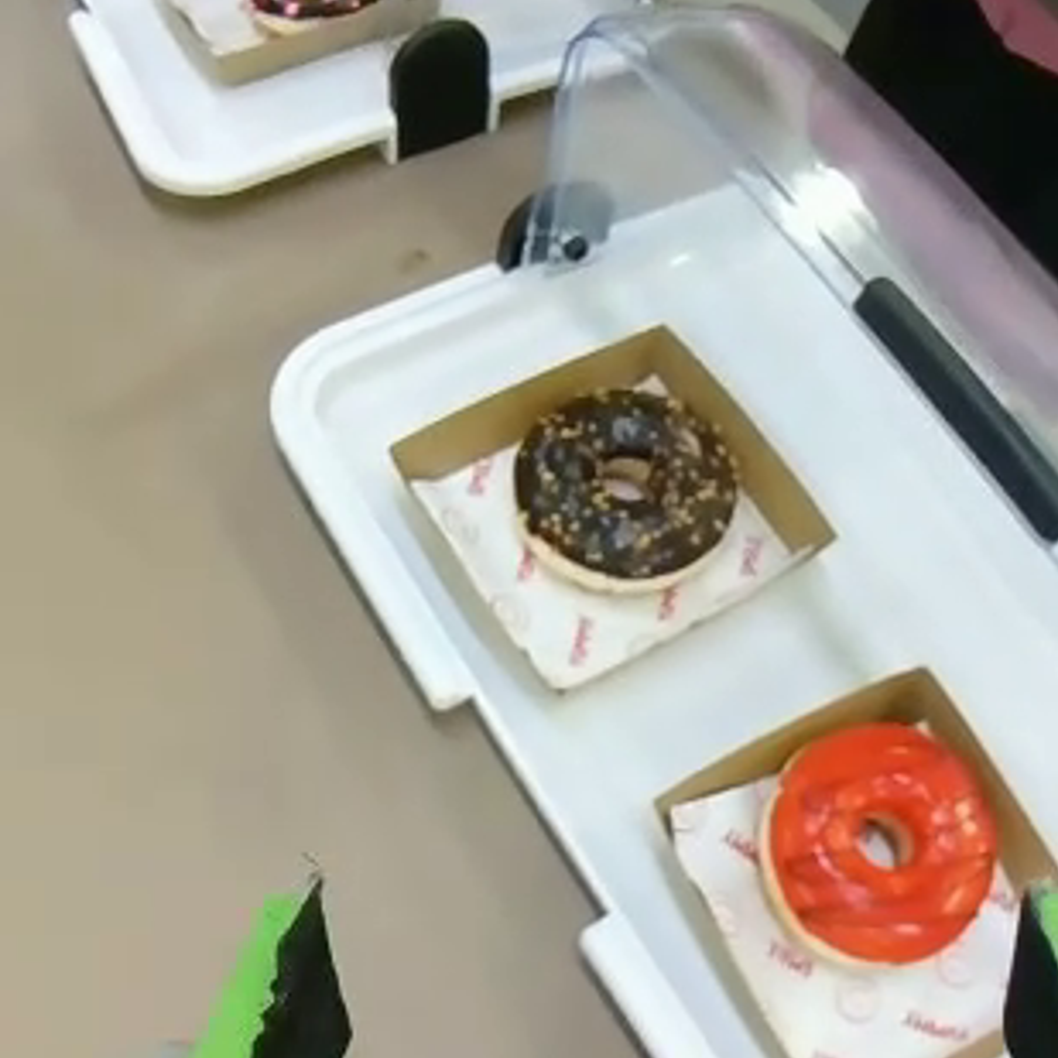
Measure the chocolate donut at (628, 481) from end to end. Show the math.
Physical size ≈ 9.1 cm
Opposite edges: (515, 491), (737, 491)
Apparent size = 737 - 515 = 222 px
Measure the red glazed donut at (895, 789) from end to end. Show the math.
Physical size ≈ 9.2 cm
Opposite edges: (878, 724), (878, 963)
Apparent size = 963 - 724 = 239 px
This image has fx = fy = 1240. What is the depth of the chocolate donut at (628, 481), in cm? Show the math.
Depth = focal length · physical size / apparent size = 1240 · 9.1 / 222 = 50.8 cm
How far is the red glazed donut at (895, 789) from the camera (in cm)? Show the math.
Depth = focal length · physical size / apparent size = 1240 · 9.2 / 239 = 47.7 cm
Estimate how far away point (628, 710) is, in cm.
48.8
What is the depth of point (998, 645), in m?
0.533
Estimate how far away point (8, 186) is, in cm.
57.0
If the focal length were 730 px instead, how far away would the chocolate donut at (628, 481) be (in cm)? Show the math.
Depth = focal length · physical size / apparent size = 730 · 9.1 / 222 = 29.9 cm
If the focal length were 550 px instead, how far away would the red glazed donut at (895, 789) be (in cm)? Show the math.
Depth = focal length · physical size / apparent size = 550 · 9.2 / 239 = 21.2 cm
